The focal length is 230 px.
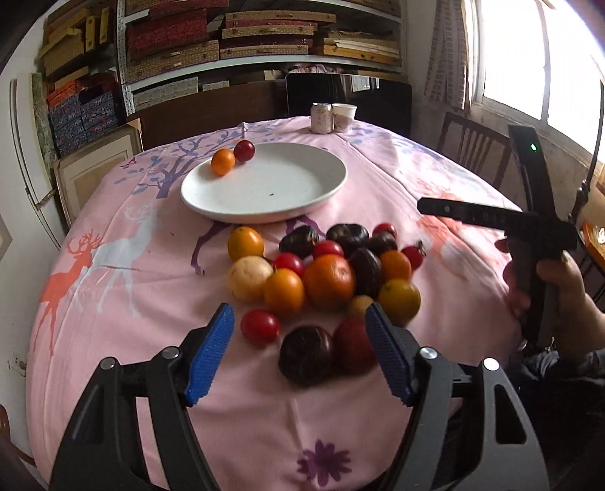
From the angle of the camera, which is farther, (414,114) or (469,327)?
(414,114)

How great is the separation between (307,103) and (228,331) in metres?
1.386

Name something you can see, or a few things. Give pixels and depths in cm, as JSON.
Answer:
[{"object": "white plate", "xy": [287, 196], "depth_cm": 32.7}, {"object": "paper cup", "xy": [343, 116], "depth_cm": 58.7}, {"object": "wooden chair", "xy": [477, 151], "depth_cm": 72.7}, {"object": "dark fruit", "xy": [306, 355], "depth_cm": 13.3}, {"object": "can", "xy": [320, 118], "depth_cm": 58.6}]

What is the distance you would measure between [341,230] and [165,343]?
8.22 inches

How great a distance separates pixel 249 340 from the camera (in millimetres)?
163

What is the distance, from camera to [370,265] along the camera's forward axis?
18.7cm

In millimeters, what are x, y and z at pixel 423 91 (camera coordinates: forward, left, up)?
(1242, -919, 1160)

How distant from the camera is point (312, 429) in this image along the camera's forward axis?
0.369 feet

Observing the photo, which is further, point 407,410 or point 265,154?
point 265,154

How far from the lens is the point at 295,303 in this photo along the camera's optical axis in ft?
0.572

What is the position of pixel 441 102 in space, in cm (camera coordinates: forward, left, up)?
(115.0, -99.0, 101.5)

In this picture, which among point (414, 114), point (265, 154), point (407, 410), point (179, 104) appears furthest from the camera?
point (414, 114)

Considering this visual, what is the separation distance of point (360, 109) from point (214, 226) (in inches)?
55.95

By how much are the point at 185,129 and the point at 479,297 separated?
4.620ft

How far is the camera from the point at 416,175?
1.343ft

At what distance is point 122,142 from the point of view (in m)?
0.900

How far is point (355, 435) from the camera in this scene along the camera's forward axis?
0.353 feet

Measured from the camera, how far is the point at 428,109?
1.284 meters
